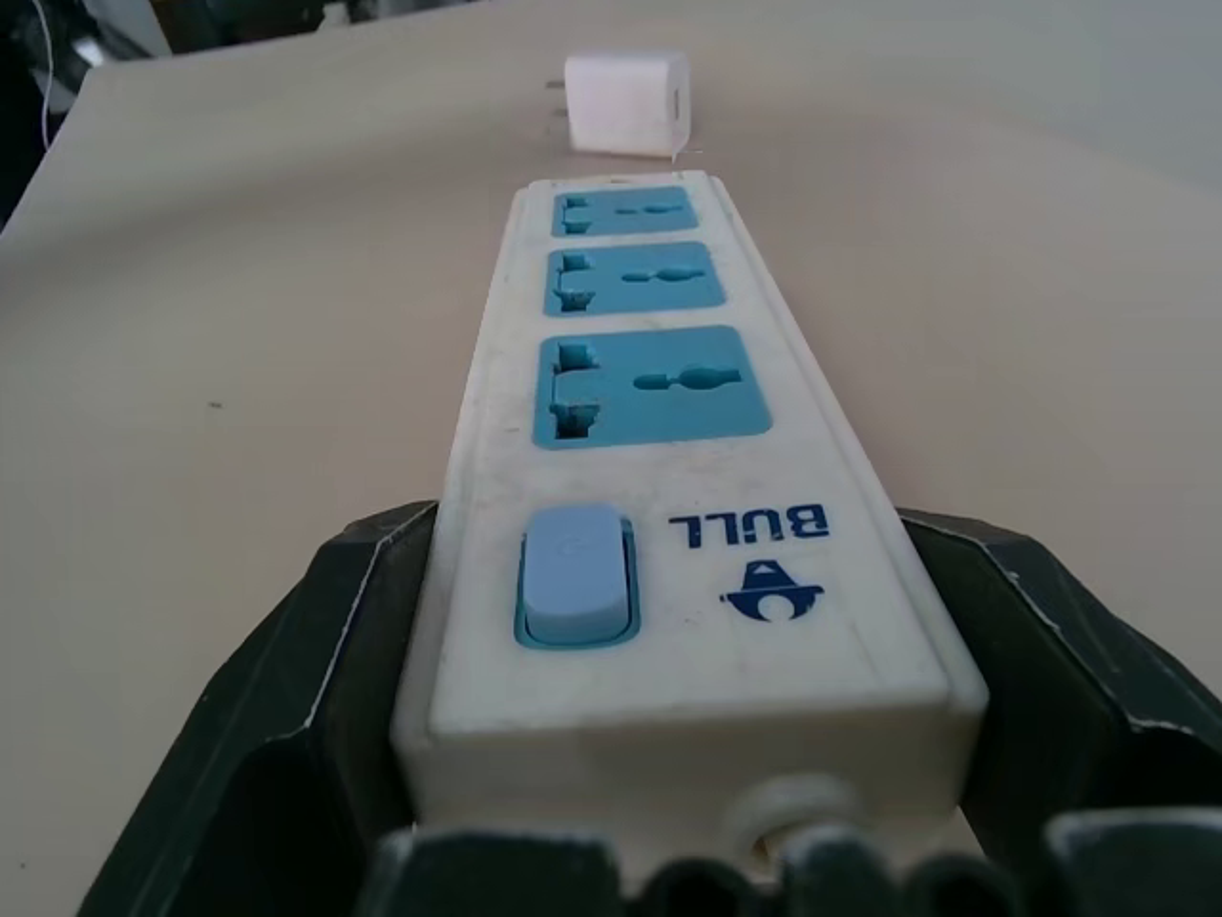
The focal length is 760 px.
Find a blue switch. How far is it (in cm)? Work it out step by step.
Location: (575, 593)
Opposite edges: (522, 575), (629, 575)
Size in pixels = 629 − 522 = 107 px
True size ≈ 1.1 cm
Distance = focal length × true size ÷ size in pixels = 760 × 1.1 ÷ 107 = 7.8 cm
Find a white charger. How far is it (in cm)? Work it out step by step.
Location: (631, 96)
Opposite edges: (568, 105), (690, 105)
Size in pixels = 690 − 568 = 122 px
True size ≈ 4.6 cm
Distance = focal length × true size ÷ size in pixels = 760 × 4.6 ÷ 122 = 28.7 cm
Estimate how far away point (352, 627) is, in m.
0.066
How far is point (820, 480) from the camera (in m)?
0.088
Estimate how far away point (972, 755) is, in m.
0.069
